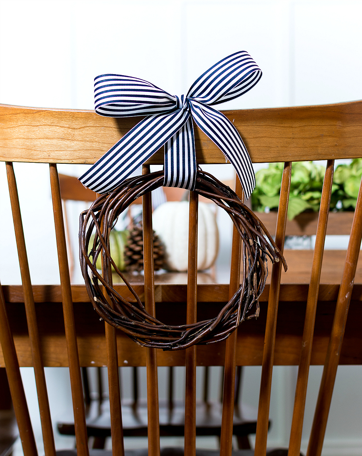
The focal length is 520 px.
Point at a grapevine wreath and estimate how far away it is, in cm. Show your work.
Pixel: (136, 310)
Endpoints: (81, 255), (286, 270)
Span in pixels = √((286 − 81)² + (270 − 255)²) = 206 px
Real span ≈ 26.4 cm
Distance = focal length × real span ÷ span in pixels = 520 × 26.4 ÷ 206 = 66.6 cm
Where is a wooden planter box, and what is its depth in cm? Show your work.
Pixel: (309, 223)
Endpoints: (261, 221), (351, 223)
Span in pixels = √((351 − 261)² + (223 − 221)²) = 90 px
Real span ≈ 20.3 cm
Distance = focal length × real span ÷ span in pixels = 520 × 20.3 ÷ 90 = 117.3 cm
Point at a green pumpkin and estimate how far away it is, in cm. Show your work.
Pixel: (114, 248)
Endpoints: (112, 271), (119, 231)
Span in pixels = √((119 − 112)² + (271 − 231)²) = 41 px
Real span ≈ 7.9 cm
Distance = focal length × real span ÷ span in pixels = 520 × 7.9 ÷ 41 = 100.2 cm
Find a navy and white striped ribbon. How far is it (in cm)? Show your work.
Pixel: (172, 124)
Endpoints: (79, 178), (260, 76)
Span in pixels = √((260 − 79)² + (178 − 76)²) = 208 px
Real span ≈ 26.6 cm
Distance = focal length × real span ÷ span in pixels = 520 × 26.6 ÷ 208 = 66.5 cm
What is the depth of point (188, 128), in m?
0.675
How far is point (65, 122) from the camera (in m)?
0.669
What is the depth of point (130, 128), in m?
0.673
